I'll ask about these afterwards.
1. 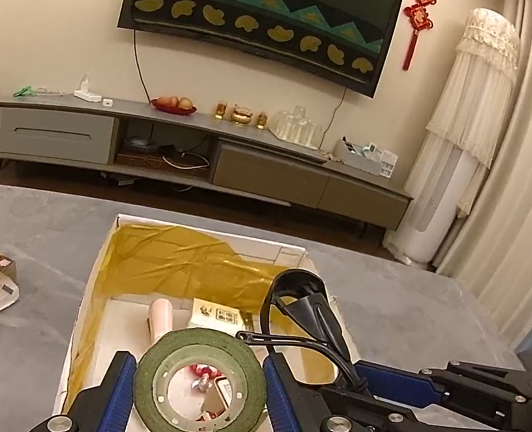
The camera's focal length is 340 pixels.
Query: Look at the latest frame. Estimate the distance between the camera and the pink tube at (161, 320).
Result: 329 mm
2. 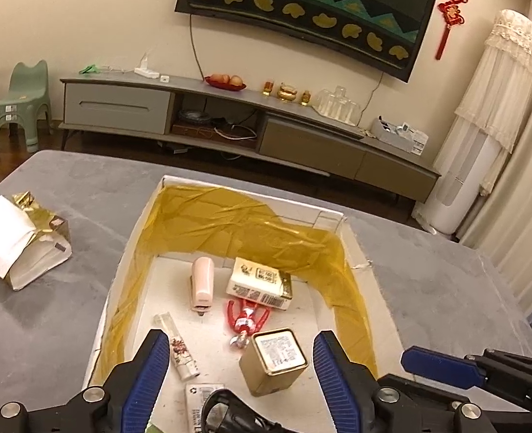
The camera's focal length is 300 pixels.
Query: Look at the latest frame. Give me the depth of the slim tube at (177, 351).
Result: 265 mm
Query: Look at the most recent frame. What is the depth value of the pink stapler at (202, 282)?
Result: 320 mm
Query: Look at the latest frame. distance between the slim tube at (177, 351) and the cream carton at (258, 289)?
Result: 116 mm
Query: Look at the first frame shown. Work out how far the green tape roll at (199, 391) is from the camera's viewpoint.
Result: 304 mm
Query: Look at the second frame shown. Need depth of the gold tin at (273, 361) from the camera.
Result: 246 mm
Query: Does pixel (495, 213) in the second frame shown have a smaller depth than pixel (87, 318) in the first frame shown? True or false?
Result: False
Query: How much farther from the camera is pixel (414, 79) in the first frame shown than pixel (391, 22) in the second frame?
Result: 542 mm
